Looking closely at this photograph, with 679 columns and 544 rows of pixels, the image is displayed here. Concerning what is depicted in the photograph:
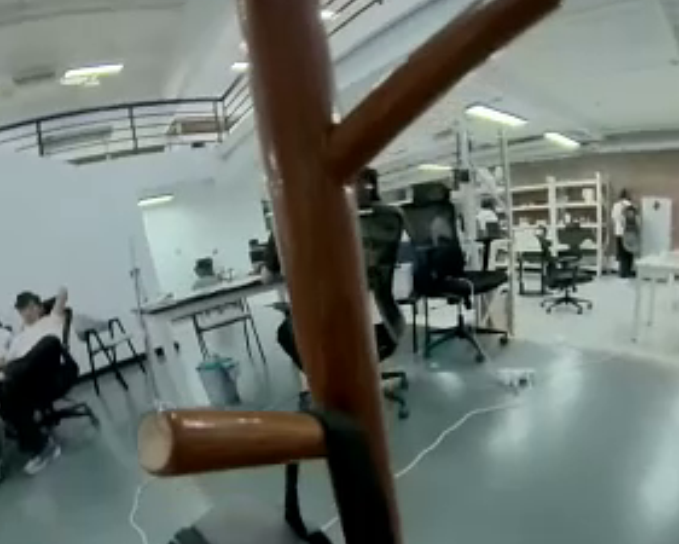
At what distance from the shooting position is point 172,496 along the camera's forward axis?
1362mm

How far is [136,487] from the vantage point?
1459mm

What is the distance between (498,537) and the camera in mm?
903

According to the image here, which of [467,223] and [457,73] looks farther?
[467,223]

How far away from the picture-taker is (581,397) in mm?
1770

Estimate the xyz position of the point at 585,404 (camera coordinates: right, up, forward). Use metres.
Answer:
(1.362, -0.645, 1.677)

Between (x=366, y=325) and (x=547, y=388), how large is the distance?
2250 millimetres

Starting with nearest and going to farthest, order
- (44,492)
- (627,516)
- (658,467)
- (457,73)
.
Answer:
1. (457,73)
2. (627,516)
3. (658,467)
4. (44,492)

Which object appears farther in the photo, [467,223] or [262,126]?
[467,223]

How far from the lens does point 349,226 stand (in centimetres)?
14.8

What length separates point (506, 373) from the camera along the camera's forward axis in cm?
203.8

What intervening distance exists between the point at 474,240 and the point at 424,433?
1792mm

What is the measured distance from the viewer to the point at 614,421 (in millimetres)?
1485

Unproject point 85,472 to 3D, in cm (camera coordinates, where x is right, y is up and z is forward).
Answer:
(-150.4, -106.4, 163.0)

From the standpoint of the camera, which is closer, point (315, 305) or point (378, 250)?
point (315, 305)

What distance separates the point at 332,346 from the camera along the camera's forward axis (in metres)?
0.145

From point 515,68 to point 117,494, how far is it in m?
5.332

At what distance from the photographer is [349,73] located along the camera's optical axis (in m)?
3.721

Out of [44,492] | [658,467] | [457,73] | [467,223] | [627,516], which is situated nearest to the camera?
[457,73]

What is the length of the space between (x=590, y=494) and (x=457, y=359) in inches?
58.96

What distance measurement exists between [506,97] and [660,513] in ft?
17.006

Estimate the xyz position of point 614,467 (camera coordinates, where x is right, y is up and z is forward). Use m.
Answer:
(1.173, -0.733, 1.151)

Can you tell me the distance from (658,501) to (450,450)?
2.902 ft
